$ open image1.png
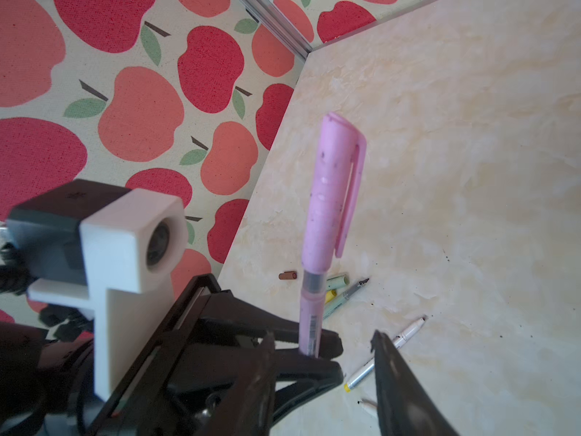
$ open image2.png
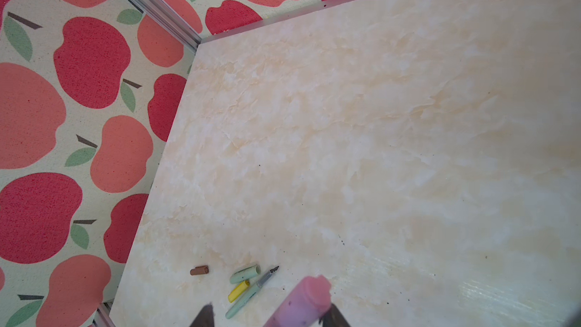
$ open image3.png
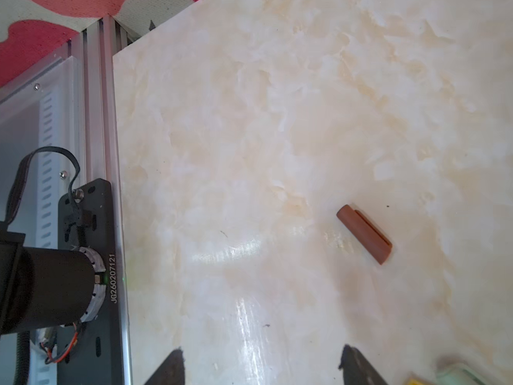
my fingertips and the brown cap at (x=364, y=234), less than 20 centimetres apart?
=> yes
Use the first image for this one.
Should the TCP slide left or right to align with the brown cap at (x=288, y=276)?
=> left
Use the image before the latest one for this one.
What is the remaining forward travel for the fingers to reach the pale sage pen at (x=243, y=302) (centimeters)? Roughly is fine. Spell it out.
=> nineteen centimetres
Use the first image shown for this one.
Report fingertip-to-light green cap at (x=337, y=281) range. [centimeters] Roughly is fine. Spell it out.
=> twenty-six centimetres
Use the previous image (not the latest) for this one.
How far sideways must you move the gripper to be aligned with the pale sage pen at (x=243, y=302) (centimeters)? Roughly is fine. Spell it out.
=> three centimetres to the left
